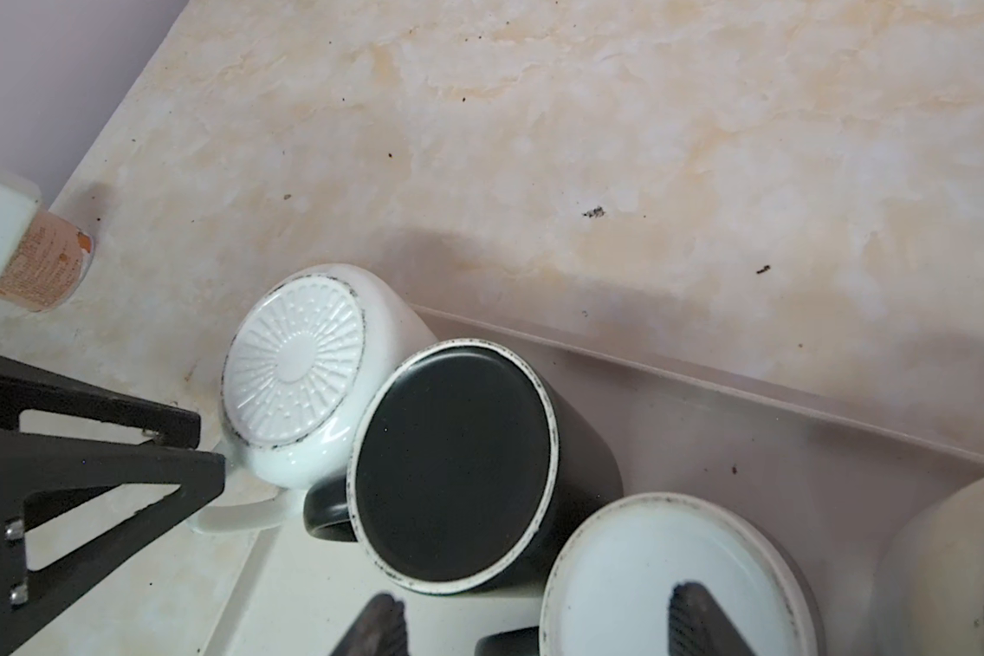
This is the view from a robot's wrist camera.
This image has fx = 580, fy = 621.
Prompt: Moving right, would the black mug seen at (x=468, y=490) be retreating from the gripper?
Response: No.

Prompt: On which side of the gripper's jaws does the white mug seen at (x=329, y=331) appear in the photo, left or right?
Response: Left.

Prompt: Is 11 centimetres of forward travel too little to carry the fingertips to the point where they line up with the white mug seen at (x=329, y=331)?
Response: Yes.

